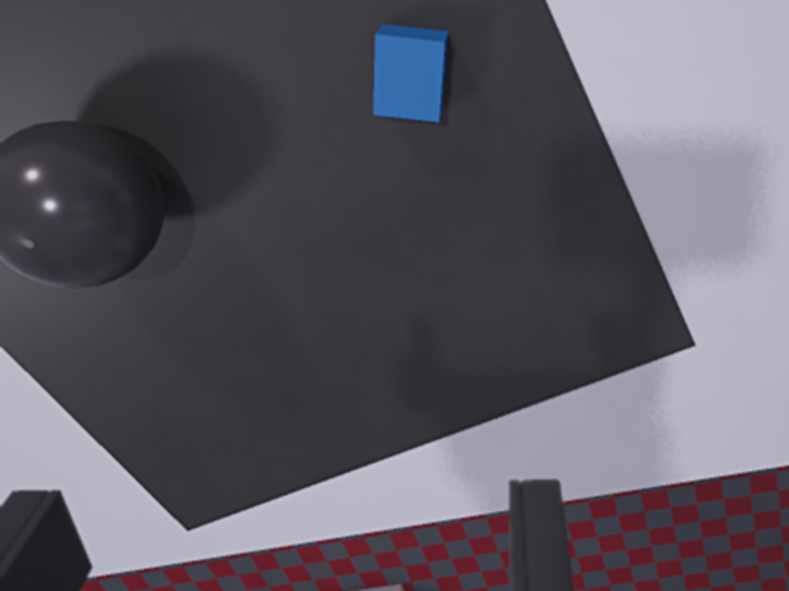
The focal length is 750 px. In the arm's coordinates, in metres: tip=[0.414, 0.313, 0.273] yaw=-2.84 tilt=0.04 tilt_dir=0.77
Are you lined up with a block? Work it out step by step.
Block: pixel (410, 72)
Spot straight below the gripper: (433, 89)
Offset right in the image ≈ -0.008 m
Offset up in the image ≈ 0.007 m
Image right, in the arm's axes = (cos(yaw), sin(yaw)) = (cos(-2.84), sin(-2.84)) = (-0.955, -0.297)
Image up, in the arm's axes = (-sin(yaw), cos(yaw)) = (0.297, -0.955)
Move = offset right × image right + offset up × image up = -0.008 × (-0.955, -0.297) + 0.007 × (0.297, -0.955) = (0.010, -0.004) m
Goal = tip + move = (0.414, 0.313) + (0.010, -0.004) = (0.424, 0.309) m
Distance to move = √(0.010² + (-0.004)²) = 0.011 m
Lined up (within 0.02 m)? 0.011 < 0.02, so yes
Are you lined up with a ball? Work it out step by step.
Ball: pixel (75, 204)
Spot straight below the gripper: (433, 89)
Offset right in the image ≈ -0.129 m
Offset up in the image ≈ -0.029 m
Image right, in the arm's axes = (cos(yaw), sin(yaw)) = (cos(-2.84), sin(-2.84)) = (-0.955, -0.297)
Image up, in the arm's axes = (-sin(yaw), cos(yaw)) = (0.297, -0.955)
Move = offset right × image right + offset up × image up = -0.129 × (-0.955, -0.297) + (-0.029) × (0.297, -0.955) = (0.115, 0.066) m
Goal = tip + move = (0.414, 0.313) + (0.115, 0.066) = (0.529, 0.379) m
Distance to move = √(0.115² + 0.066²) = 0.133 m
Lined up (within 0.02 m)? 0.133 ≥ 0.02, so no
